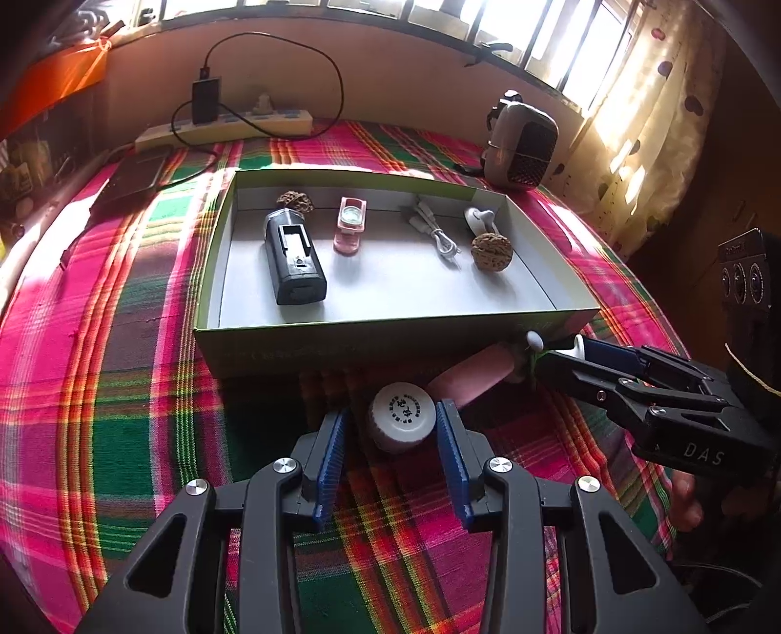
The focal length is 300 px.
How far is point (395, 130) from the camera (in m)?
0.451
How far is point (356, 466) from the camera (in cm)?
11.6
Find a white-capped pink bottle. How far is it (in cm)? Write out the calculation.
Pixel: (403, 415)
Opposite edges: (368, 429), (433, 402)
Size in pixels = √((433 - 368)² + (429 - 402)²) = 70 px
Physical size ≈ 2.9 cm
Depth = focal length · physical size / size in pixels = 300 · 2.9 / 70 = 12.4 cm
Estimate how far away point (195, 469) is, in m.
0.095
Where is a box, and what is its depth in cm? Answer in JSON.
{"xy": [391, 337], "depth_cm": 12.9}
